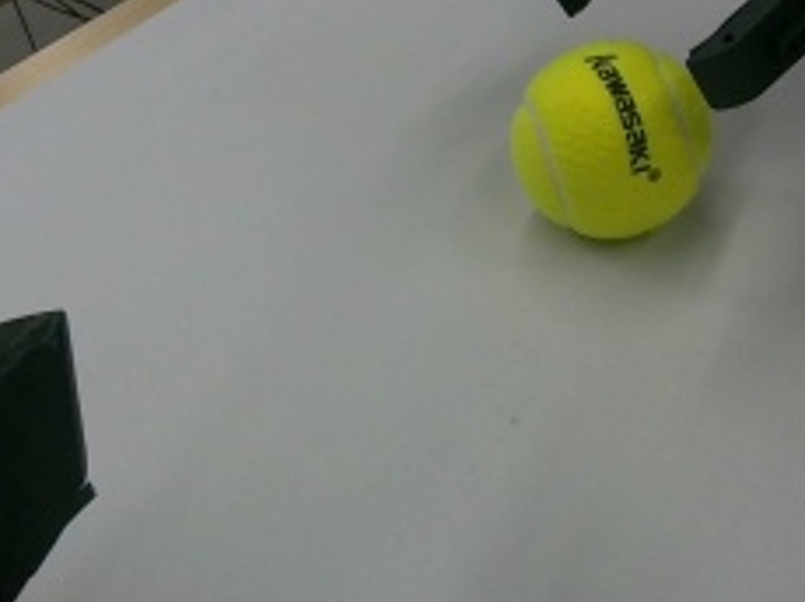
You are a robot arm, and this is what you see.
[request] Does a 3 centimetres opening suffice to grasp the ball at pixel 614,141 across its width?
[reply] no
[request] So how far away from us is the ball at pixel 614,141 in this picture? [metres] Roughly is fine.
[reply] 0.24 metres
